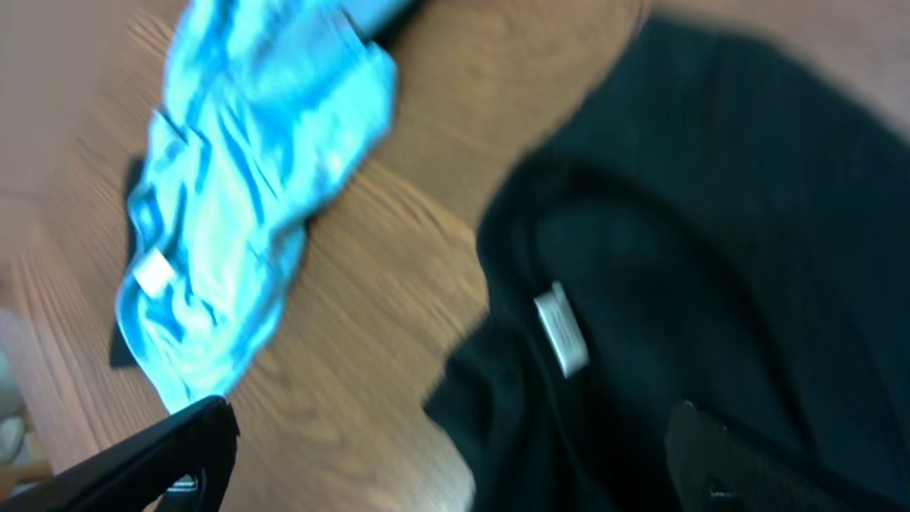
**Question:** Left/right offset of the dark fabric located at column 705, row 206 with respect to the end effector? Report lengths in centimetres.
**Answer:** Right by 12.1 centimetres

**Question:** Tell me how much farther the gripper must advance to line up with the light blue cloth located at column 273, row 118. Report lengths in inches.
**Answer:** 11.3 inches

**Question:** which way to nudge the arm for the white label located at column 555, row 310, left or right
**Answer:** Right

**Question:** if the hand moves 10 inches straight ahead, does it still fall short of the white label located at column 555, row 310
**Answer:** Nope

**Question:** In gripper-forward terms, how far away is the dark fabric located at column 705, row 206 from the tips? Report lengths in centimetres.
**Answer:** 13.9 centimetres

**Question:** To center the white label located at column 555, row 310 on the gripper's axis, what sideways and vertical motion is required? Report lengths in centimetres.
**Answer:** Right by 5.3 centimetres, down by 5.5 centimetres

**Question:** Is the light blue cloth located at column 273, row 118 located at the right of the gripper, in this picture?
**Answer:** Nope

